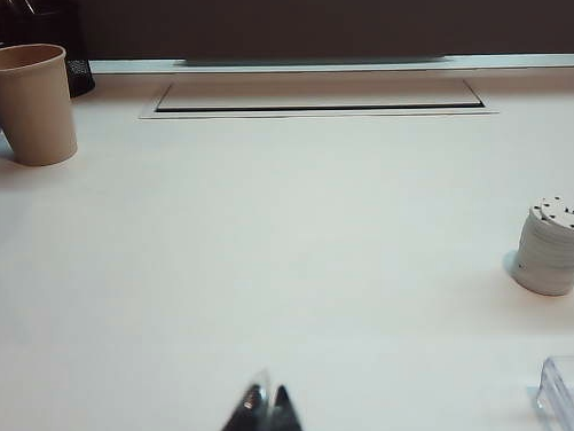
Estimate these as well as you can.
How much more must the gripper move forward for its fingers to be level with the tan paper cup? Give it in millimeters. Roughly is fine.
357
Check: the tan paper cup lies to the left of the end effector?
Yes
